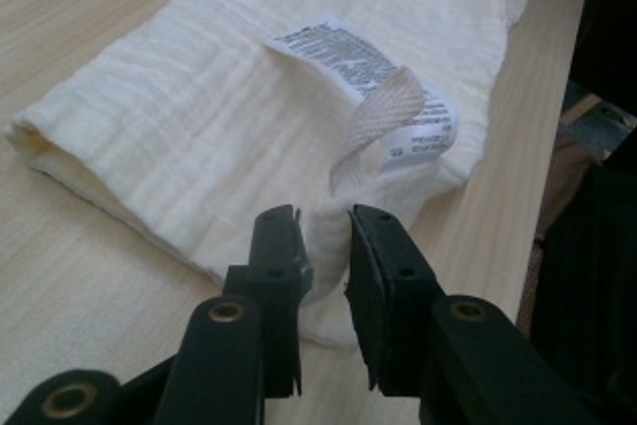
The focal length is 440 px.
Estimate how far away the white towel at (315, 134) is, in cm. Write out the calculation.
Real size ≈ 18.2 cm
Endpoints: (7, 134), (484, 134)
Size in pixels = 484 − 7 = 477 px
Depth = focal length × real size ÷ size in pixels = 440 × 18.2 ÷ 477 = 16.8 cm
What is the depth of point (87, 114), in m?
0.143
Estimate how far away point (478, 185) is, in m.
0.188
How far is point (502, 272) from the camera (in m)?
0.168
